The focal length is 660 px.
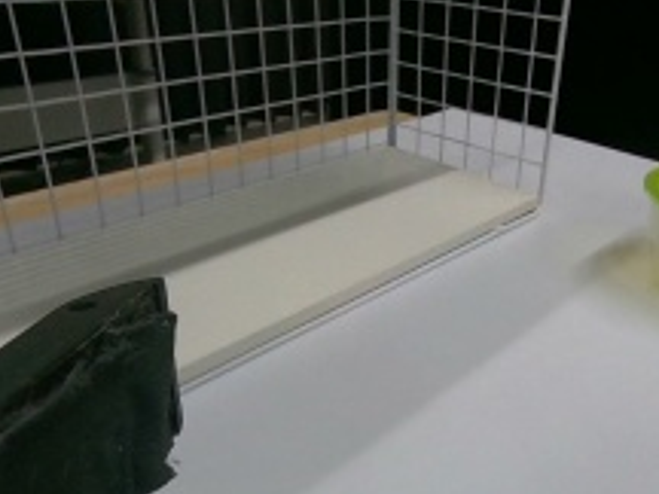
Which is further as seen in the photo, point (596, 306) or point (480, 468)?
point (596, 306)

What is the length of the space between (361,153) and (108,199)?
0.662 ft

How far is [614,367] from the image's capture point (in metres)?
0.32

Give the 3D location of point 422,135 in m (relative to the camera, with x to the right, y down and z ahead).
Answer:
(0.090, -0.106, 0.636)

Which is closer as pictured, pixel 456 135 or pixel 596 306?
pixel 596 306

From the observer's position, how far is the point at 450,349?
334 mm

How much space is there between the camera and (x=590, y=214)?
48.3 centimetres

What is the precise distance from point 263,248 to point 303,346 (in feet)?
0.28

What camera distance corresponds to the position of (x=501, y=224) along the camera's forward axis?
0.46 m

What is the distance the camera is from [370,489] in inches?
9.89

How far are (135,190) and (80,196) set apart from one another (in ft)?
0.14

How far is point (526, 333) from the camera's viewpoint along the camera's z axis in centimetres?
34.4

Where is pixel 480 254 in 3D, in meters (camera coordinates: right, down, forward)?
(0.100, 0.005, 0.428)

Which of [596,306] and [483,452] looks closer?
[483,452]

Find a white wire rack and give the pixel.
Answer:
(96, 68)

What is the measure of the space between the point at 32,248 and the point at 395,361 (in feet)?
0.73

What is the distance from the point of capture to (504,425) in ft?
0.92

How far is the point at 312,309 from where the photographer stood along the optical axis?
0.35 m
